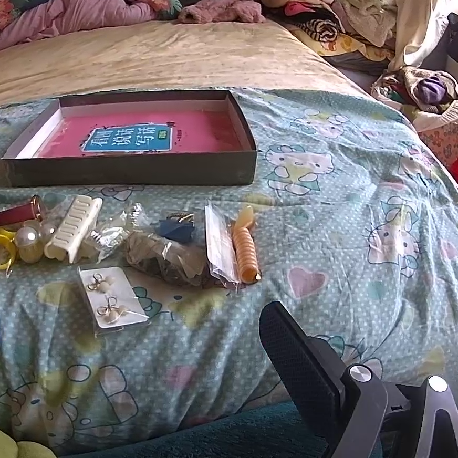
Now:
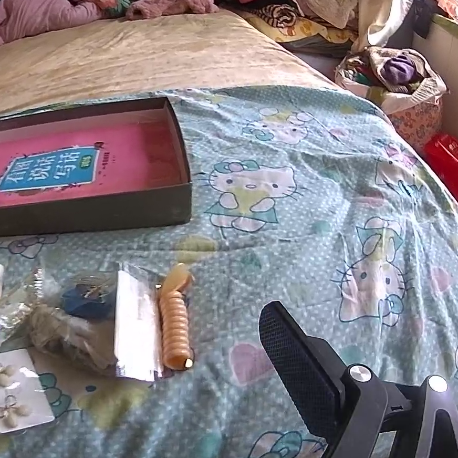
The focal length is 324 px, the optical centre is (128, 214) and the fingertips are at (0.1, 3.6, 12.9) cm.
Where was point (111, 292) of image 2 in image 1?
[196, 224]
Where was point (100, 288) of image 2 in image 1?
[190, 217]
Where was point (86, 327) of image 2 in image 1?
[179, 246]
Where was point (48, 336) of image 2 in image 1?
[143, 255]
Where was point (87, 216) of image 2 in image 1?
[168, 173]
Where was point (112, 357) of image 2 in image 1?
[201, 267]
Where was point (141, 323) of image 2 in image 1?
[223, 245]
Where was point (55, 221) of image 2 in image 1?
[140, 175]
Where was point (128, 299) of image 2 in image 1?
[213, 225]
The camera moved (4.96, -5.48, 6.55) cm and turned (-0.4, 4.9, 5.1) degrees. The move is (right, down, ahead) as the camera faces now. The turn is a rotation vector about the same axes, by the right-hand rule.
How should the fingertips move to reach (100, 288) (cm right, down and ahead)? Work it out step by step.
Match in image 1: (190, 217)
Lens distortion: small
Without the rotation = (190, 217) rotated by (0.4, -4.9, -5.1) degrees = (162, 210)
Disparity in y = 210 − 288 = -78 px
Pixels from centre = 210 − 214 = -4 px
Depth = (focal length × move down − pixels from centre × move ahead) / disparity = (324 × (-5.48) − (-4) × 6.55) / (-78) = (-1775.52 − (-26.2)) / (-78) = -1749.32 / (-78) = 22.4 cm
Right of the camera = (x − centre x) × depth / focal length = (100 − 128) × 22.4 / 324 = -1.9 cm
Down from the camera = (y − centre y) × depth / focal length = (288 − 214) × 22.4 / 324 = 5.1 cm
From the fingertips = (right, down, depth) − fingertips = (-1.9, 5.1, 22.4) − (0.1, 3.6, 12.9) = (-2.0, 1.5, 9.5) cm
Would closing now pinch that exact spot? no
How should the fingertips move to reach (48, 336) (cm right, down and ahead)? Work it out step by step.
Match in image 1: (143, 255)
Lens distortion: too large to triangulate
Estimated depth ≈ 21.4 cm
Right of the camera ≈ -5.7 cm
Down from the camera ≈ 8.7 cm
From the fingertips = (right, down, depth) − fingertips = (-5.7, 8.7, 21.4) − (0.1, 3.6, 12.9) = (-5.8, 5.1, 8.5) cm
Would closing now pinch that exact spot? no
